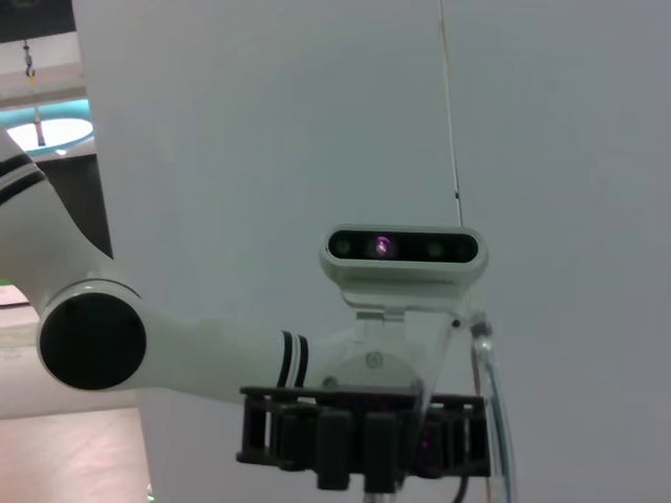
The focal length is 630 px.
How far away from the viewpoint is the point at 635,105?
0.657m

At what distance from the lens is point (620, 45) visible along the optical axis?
25.75 inches

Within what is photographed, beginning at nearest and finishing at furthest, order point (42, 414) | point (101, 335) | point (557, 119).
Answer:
point (101, 335), point (557, 119), point (42, 414)

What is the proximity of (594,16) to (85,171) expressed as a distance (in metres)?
3.763

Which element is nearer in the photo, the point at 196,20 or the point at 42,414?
the point at 196,20

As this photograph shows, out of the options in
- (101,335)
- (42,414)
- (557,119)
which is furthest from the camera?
(42,414)

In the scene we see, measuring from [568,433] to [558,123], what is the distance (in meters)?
0.335

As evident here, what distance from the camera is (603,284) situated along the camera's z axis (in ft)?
2.228

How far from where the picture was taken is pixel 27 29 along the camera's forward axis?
10.515 feet

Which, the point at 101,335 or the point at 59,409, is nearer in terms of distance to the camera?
the point at 101,335

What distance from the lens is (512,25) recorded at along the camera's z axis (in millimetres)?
667

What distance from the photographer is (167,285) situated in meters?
0.721

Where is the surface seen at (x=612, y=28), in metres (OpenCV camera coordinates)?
(0.275, -0.229, 0.654)

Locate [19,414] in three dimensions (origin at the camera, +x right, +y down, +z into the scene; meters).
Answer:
(-1.654, 0.827, 3.281)

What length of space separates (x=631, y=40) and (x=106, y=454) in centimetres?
254.8

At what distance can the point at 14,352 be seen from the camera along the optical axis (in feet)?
10.969

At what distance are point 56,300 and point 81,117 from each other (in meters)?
3.457

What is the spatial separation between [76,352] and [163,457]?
44.0 cm

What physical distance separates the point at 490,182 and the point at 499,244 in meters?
0.067

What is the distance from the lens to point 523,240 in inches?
26.93

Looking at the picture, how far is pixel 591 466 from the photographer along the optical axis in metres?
0.699

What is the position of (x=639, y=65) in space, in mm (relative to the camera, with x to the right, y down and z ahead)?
(302, -191, 653)

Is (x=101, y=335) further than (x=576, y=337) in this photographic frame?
No
